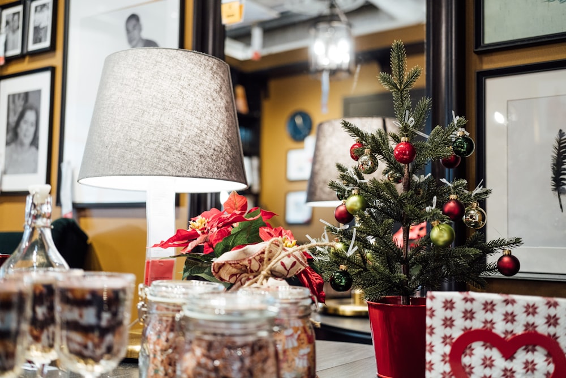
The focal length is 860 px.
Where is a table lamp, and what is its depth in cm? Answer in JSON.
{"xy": [163, 136], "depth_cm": 150.9}
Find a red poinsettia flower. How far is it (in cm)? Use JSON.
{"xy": [214, 225], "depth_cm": 142.8}
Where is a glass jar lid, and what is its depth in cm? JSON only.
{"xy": [230, 308], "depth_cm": 101.7}
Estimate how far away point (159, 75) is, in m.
1.542
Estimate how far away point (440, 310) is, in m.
1.179
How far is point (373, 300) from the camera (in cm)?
135.2
